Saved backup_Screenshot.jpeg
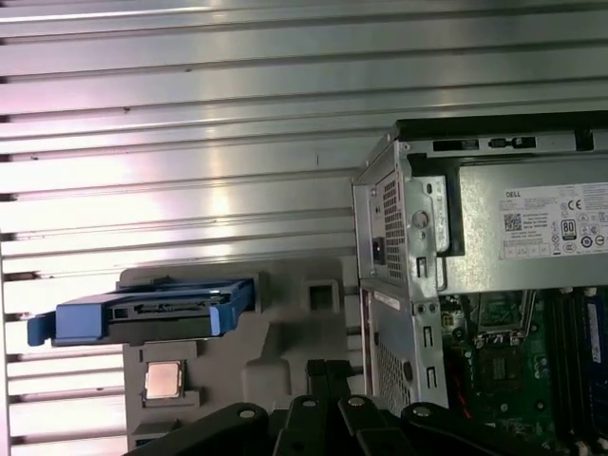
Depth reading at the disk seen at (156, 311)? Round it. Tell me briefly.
Maybe 22 cm.
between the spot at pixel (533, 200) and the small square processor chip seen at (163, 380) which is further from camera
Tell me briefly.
The small square processor chip seen at (163, 380) is the more distant one.
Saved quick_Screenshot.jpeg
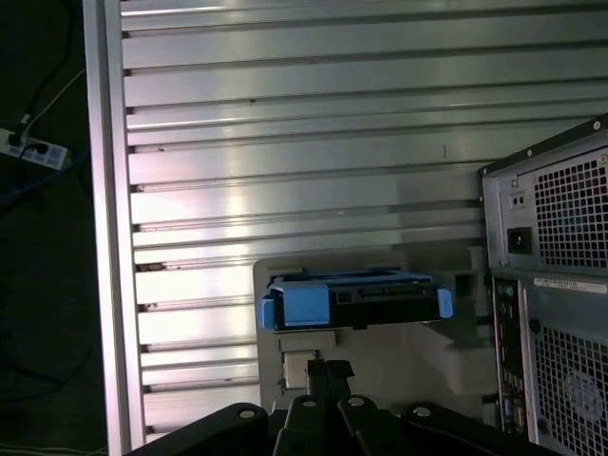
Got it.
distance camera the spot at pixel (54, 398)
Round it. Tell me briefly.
117 cm.
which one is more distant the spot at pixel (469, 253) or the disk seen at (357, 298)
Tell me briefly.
The spot at pixel (469, 253), by depth.
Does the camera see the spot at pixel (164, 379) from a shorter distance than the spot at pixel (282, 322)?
No
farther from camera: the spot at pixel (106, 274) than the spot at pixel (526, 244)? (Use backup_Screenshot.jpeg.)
Yes
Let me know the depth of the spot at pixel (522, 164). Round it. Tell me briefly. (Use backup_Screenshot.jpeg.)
About 22 cm from the camera.
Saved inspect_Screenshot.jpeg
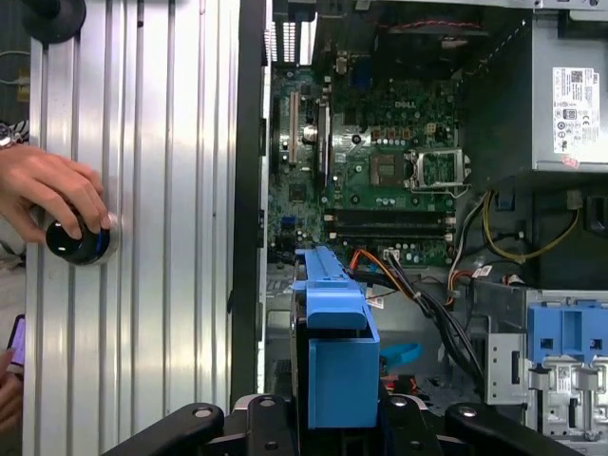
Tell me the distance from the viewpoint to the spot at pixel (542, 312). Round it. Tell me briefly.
Close to 31 cm.
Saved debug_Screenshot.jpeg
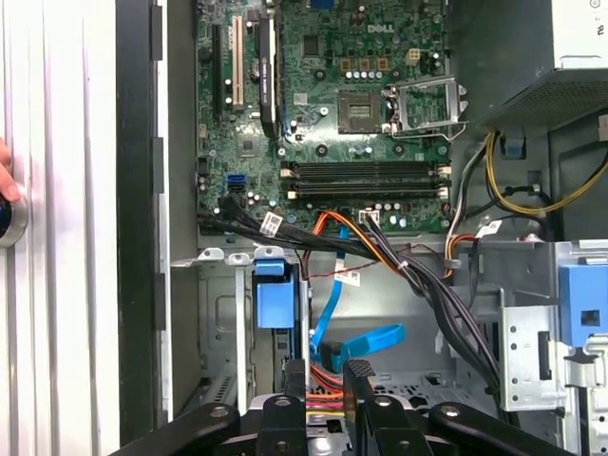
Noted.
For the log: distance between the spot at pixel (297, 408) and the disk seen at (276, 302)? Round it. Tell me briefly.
approx 11 cm
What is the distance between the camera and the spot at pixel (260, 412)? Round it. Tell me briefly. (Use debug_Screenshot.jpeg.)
Around 11 cm.
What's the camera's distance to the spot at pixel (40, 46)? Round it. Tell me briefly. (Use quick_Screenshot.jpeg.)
Around 122 cm.
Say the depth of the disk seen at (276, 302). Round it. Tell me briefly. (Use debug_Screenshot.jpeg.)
Its depth is about 22 cm.
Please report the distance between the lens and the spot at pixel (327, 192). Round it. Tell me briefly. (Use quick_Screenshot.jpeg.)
It's about 38 cm away.
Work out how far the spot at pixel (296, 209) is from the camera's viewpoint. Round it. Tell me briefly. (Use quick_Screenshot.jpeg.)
The camera is 38 cm from the spot at pixel (296, 209).
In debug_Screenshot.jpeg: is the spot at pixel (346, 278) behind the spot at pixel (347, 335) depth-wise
No
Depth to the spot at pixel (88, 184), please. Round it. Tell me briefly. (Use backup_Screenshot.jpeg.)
It's about 38 cm away.
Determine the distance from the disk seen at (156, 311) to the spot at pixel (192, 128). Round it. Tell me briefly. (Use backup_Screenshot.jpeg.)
Approximately 22 cm.
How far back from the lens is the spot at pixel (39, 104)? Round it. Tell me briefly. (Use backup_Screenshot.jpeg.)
Roughly 38 cm.
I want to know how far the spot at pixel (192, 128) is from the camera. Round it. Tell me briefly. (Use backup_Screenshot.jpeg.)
Close to 38 cm.
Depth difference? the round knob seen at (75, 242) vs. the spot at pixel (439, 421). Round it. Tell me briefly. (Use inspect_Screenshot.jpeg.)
Depth difference is 31 cm.
